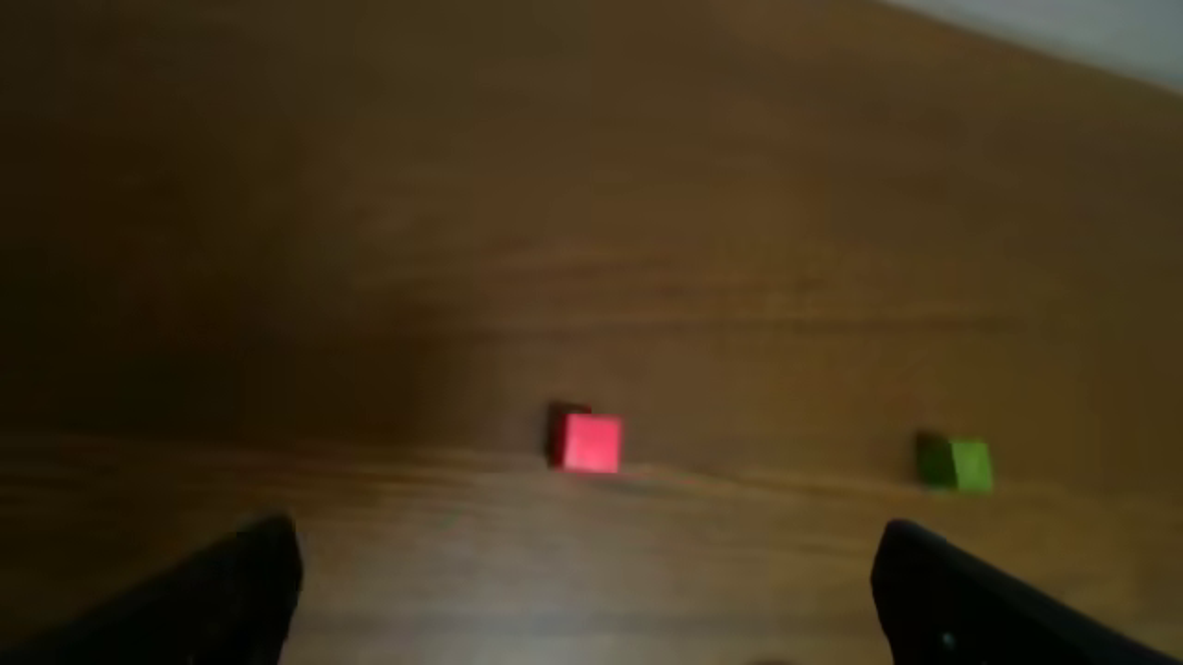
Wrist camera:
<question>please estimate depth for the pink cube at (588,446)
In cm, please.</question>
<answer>29.0 cm</answer>
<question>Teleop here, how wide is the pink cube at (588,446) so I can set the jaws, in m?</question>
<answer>0.029 m</answer>
